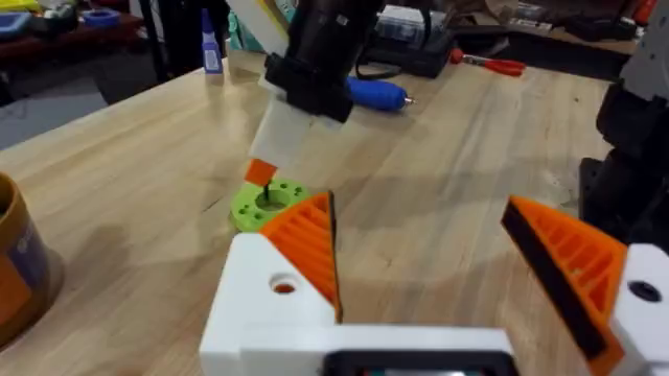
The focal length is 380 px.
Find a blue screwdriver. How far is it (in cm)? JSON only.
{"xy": [382, 95], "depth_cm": 62.8}
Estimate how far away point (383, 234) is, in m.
0.415
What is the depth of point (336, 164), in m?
0.519
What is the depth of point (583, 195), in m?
0.473
